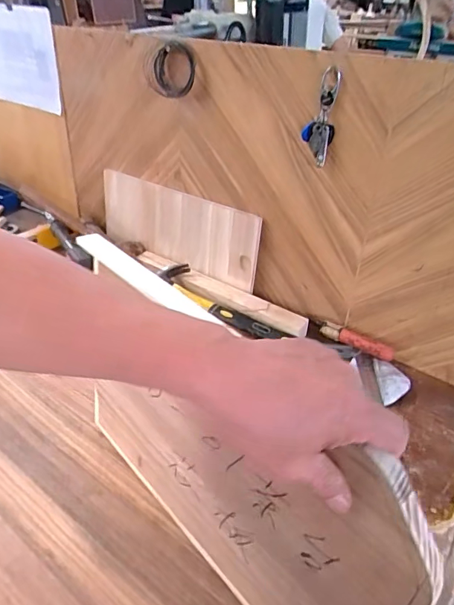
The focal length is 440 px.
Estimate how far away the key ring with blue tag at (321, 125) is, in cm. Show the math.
Opposite edges: (340, 70), (311, 153)
Real size ~ 13.8 cm
Apparent size = sqrt((340 - 311)**2 + (153 - 70)**2) = 88 px
Depth = focal length * real size / apparent size = 440 * 13.8 / 88 = 69.0 cm
